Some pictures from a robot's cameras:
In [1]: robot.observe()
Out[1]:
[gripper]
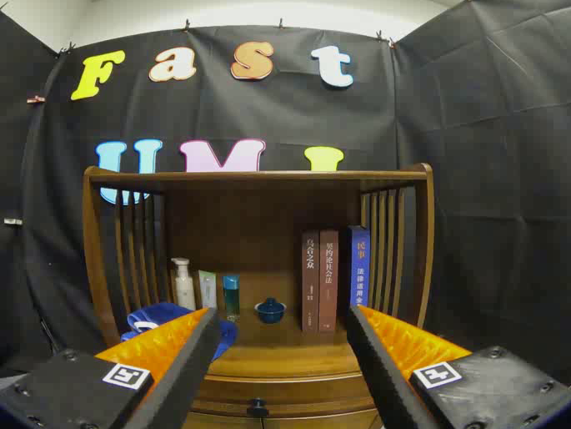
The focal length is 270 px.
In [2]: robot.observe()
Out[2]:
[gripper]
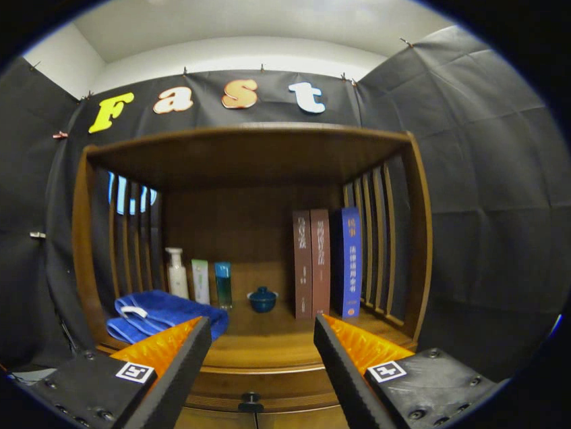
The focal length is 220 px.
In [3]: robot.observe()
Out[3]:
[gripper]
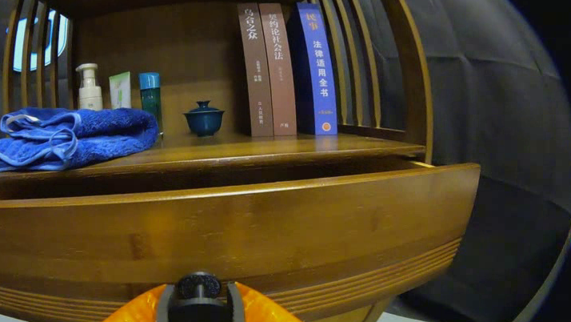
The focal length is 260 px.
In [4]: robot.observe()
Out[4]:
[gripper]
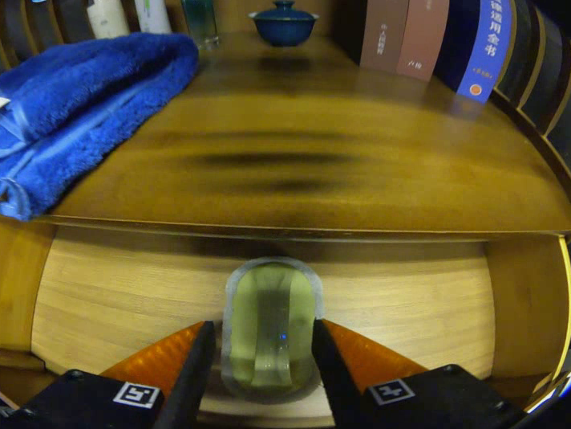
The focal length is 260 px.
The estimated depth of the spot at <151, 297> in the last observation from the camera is 7.4 inches.
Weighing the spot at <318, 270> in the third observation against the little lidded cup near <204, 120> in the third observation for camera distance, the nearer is the spot at <318, 270> in the third observation.
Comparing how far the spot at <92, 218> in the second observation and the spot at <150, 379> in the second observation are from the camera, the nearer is the spot at <150, 379> in the second observation.
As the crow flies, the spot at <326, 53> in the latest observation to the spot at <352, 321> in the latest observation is 11.3 inches.
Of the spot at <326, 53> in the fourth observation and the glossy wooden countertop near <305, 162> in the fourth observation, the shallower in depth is the glossy wooden countertop near <305, 162> in the fourth observation.
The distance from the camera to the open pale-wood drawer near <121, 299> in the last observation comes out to 7.3 inches.
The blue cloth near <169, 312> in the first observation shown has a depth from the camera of 19.7 inches.
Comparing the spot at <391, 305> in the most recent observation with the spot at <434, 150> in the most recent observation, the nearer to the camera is the spot at <434, 150> in the most recent observation.
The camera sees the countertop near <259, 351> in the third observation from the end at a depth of 11.4 inches.
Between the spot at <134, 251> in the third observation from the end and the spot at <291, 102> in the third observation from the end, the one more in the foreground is the spot at <134, 251> in the third observation from the end.
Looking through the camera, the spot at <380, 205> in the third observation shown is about 6.7 inches away.
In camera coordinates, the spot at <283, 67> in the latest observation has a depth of 7.7 inches.
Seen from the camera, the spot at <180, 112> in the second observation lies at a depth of 38.6 inches.
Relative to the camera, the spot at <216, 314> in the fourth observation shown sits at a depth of 7.2 inches.
